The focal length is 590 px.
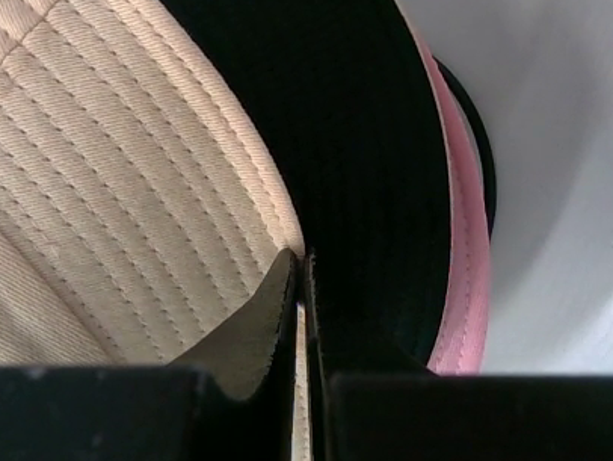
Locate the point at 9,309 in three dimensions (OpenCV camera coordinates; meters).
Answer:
(-0.081, 0.021, 0.163)

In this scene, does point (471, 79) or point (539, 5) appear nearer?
point (539, 5)

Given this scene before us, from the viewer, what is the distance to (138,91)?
0.491 ft

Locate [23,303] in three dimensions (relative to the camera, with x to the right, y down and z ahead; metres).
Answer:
(-0.077, 0.020, 0.162)

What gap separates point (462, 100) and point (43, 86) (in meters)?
0.161

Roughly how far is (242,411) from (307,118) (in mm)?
116

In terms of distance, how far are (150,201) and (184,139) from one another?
0.019 metres

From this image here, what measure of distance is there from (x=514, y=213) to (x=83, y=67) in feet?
0.554

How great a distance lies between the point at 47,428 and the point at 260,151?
11.5cm

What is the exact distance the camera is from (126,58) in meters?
0.148

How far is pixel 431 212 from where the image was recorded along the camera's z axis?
0.165 metres

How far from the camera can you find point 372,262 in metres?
0.159

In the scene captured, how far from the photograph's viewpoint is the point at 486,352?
0.839 feet

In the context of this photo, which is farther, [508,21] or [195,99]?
[508,21]

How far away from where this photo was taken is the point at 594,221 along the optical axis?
21.3cm

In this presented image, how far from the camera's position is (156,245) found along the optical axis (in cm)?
15.8

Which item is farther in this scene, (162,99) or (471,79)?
(471,79)

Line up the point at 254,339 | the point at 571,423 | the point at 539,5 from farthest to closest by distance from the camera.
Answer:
the point at 539,5 > the point at 254,339 > the point at 571,423

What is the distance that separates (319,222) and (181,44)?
5.6cm

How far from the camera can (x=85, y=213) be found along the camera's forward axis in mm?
158

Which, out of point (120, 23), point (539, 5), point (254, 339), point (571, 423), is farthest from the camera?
point (539, 5)

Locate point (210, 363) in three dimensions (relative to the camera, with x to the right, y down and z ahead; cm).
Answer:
(-1.3, 1.8, 8.0)

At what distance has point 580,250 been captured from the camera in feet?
0.716
